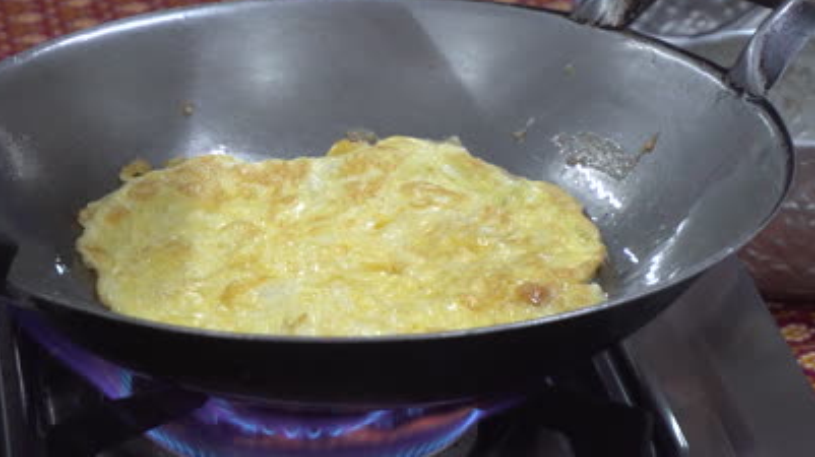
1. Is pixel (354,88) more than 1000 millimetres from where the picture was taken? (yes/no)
No
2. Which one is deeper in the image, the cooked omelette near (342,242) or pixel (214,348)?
The cooked omelette near (342,242)
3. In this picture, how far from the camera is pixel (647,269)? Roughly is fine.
Roughly 74 centimetres
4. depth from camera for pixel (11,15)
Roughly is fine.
Roughly 103 centimetres
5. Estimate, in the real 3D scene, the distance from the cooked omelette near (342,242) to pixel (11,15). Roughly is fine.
Roughly 37 centimetres
